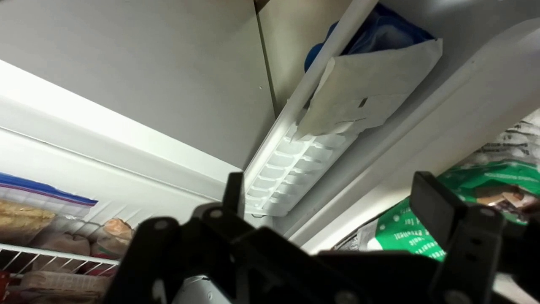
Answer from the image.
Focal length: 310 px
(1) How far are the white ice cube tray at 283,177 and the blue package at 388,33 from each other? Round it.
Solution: 0.29m.
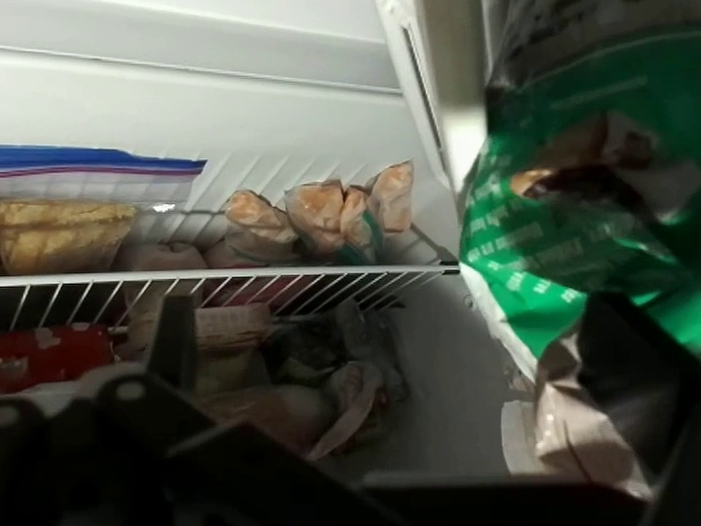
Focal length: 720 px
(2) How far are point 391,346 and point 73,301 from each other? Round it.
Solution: 0.43m.
